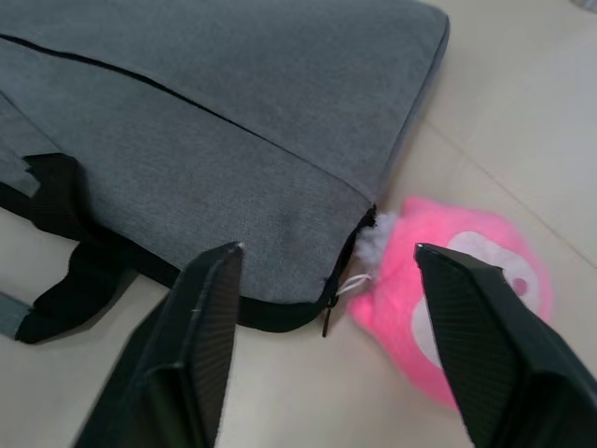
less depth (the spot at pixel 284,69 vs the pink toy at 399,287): pink toy at 399,287
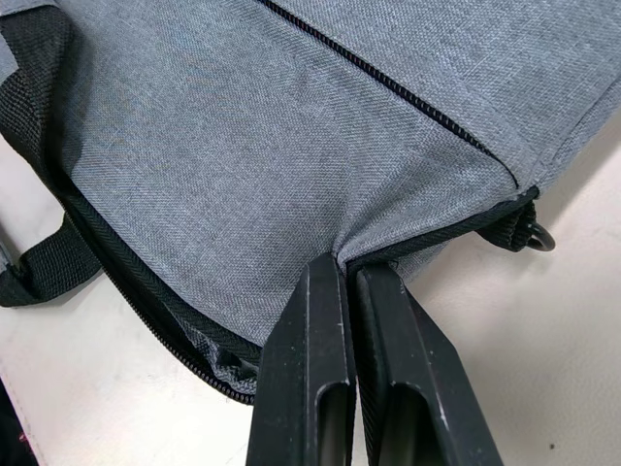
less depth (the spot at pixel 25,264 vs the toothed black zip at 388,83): toothed black zip at 388,83
